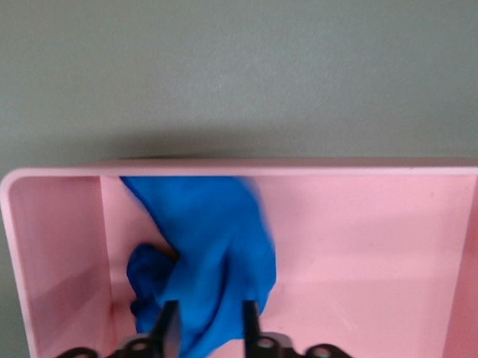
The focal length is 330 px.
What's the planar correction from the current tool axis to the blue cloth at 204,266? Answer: left by 7 mm; up by 9 mm
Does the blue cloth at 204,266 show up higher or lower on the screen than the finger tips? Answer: higher
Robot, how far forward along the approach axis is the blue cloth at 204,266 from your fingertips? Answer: approx. 55 mm
